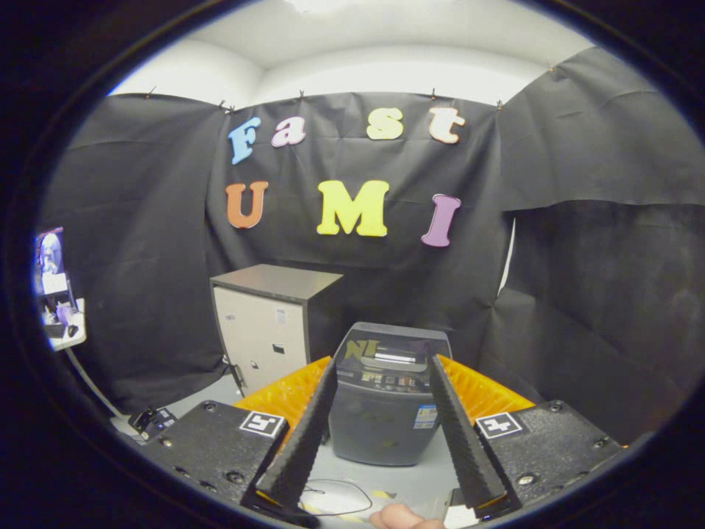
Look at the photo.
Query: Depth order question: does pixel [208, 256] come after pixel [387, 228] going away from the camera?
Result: yes
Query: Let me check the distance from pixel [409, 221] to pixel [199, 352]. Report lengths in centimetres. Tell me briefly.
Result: I get 159.9 cm.
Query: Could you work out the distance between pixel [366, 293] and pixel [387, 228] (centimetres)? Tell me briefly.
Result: Roughly 40.5 cm.
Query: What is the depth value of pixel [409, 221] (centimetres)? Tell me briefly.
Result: Looks like 110.4 cm.
